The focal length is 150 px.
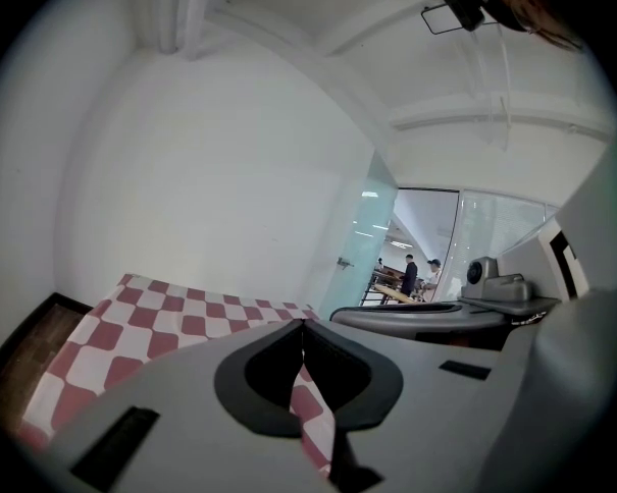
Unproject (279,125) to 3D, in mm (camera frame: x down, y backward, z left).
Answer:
(-948, -1005, 214)

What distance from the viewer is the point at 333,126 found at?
1.284m

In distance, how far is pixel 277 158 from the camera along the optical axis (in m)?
1.074

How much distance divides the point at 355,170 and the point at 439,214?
5.029 feet

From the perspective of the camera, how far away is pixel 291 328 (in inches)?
3.74

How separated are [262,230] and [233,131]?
2.476ft

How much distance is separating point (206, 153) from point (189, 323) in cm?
99.8

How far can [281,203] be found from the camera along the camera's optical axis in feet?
3.917

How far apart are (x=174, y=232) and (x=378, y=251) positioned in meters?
2.277

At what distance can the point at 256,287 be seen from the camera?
121.9 centimetres

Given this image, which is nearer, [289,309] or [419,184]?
[289,309]

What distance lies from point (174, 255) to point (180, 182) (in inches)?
18.67

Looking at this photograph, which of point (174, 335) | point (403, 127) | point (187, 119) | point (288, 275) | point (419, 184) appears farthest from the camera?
point (403, 127)

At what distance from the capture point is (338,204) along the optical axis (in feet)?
5.022

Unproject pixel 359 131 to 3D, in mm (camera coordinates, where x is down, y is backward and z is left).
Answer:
(-1315, -1487, -600)

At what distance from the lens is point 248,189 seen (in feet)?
3.334

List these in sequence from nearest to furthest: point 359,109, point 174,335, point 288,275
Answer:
point 174,335
point 288,275
point 359,109

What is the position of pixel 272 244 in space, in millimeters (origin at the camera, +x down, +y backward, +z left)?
(-12, -1229, 290)

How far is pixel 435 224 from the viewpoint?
208.1 centimetres

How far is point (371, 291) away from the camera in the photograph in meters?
2.763

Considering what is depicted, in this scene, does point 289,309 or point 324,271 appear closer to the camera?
point 289,309

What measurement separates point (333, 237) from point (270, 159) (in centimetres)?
95.8

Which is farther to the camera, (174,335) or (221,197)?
(221,197)
